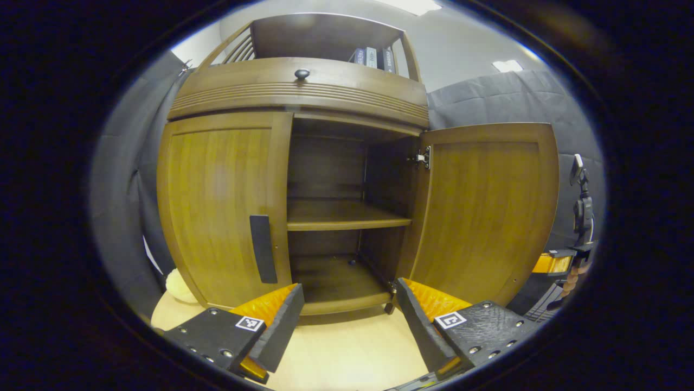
Check whether the distance from the camera to the dark vertical handle at (260, 248) exceeds 10 centimetres.
yes
I need to know which is nearer the camera, the shelf at (341, 213) or the wooden shoe cabinet at (303, 92). Tell me briefly.
Closer: the wooden shoe cabinet
Could you check which is nearer to the camera, the spot at pixel (426, 131) or the spot at pixel (289, 80)? Tell me briefly.
I'd say the spot at pixel (289, 80).
Which of these two is further from the camera: the spot at pixel (242, 96), the spot at pixel (438, 307)? Tell me briefly.
The spot at pixel (242, 96).
How far is the wooden shoe cabinet at (303, 92) to the shelf at (341, 213)? I need it in cm. Tell me briefly.
I'd say 32.7 centimetres.
Depth reading at the spot at pixel (487, 133)? I need it in cm. Tell me briefly.
Around 20.4 centimetres.
Judging from the image, how far is the spot at pixel (242, 96) from the dark vertical handle at (260, 248)? I need it in cm. Tell me briefly.
Looks like 31.5 centimetres.
